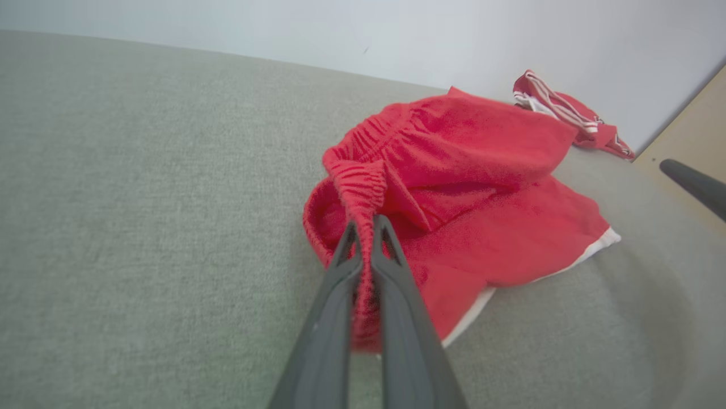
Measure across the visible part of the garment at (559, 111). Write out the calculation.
Actual size ≈ 25.5 cm
Edges: (516, 80), (628, 159)
Size in the image = √((628 - 516)² + (159 - 80)²) = 137 px
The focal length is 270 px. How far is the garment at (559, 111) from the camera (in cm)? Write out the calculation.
Distance = focal length · actual size / size in the image = 270 · 25.5 / 137 = 50.3 cm
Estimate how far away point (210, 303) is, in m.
0.131
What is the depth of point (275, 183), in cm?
18.8
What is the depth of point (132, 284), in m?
0.126
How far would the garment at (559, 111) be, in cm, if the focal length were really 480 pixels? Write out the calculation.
Distance = focal length · actual size / size in the image = 480 · 25.5 / 137 = 89.3 cm
